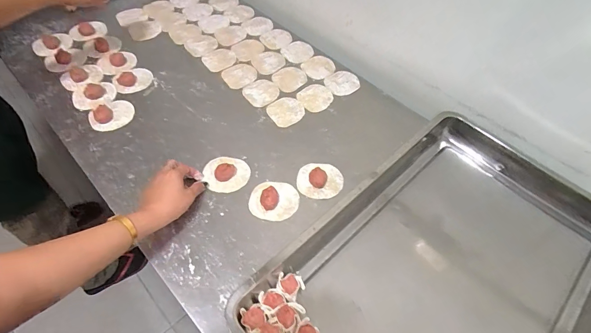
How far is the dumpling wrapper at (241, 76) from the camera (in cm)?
79.3
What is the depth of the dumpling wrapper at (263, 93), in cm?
76.2
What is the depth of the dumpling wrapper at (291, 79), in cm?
80.0
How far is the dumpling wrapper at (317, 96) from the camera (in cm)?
76.0
